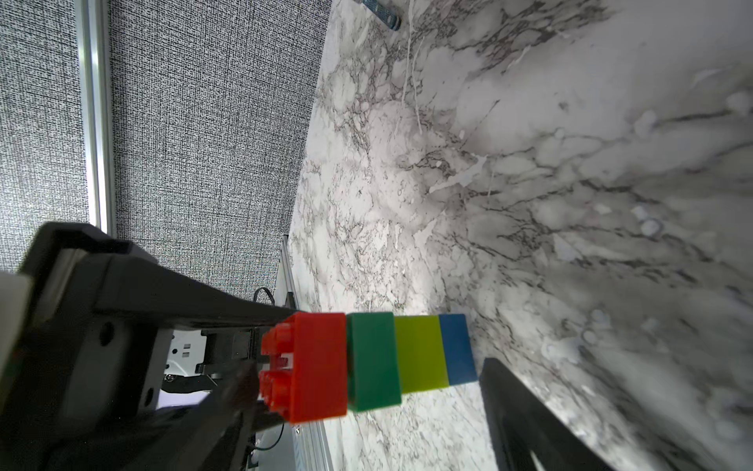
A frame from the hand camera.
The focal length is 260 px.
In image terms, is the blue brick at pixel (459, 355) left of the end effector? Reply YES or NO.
NO

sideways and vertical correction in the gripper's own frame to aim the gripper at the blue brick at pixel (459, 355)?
The in-plane displacement from the gripper axis to the blue brick at pixel (459, 355) amounts to 4.7 cm to the right and 2.8 cm down.

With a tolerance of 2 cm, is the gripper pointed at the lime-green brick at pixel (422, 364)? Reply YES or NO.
NO

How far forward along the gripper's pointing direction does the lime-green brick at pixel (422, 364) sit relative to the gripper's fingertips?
Looking down the gripper's axis, the fingertips are behind the lime-green brick at pixel (422, 364) by 2.4 cm.

